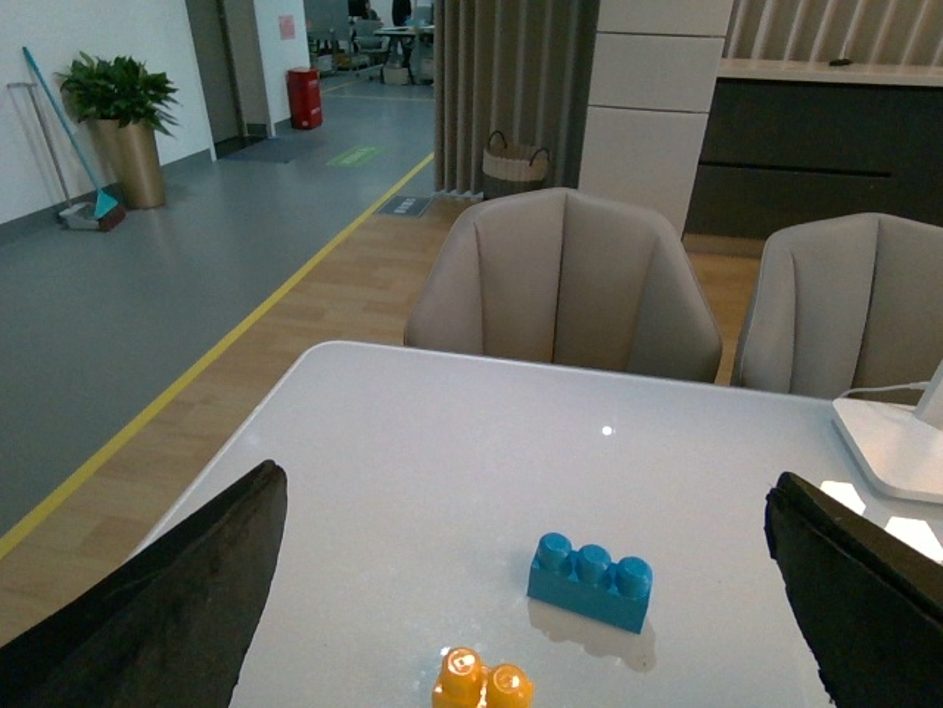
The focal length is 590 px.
Which way should the wrist shift in the image, left or right, to go from hovering above the white lamp to hovering above the blue brick near (581, 581)? Answer in JSON.
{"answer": "left"}

To spot the white lamp near the beginning of an edge-to-edge sweep of the photo, should the sweep begin at the left or right edge? Answer in JSON.
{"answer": "right"}

In a depth map coloured red for near and blue for far, would the blue brick near (581, 581) be redder than the white lamp? Answer in JSON.
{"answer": "yes"}

If a portrait-mode effect kept the foreground crisp and blurred the background, which of the white lamp or the blue brick near (581, 581) would end up sharper? Answer in JSON.
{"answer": "the blue brick"}

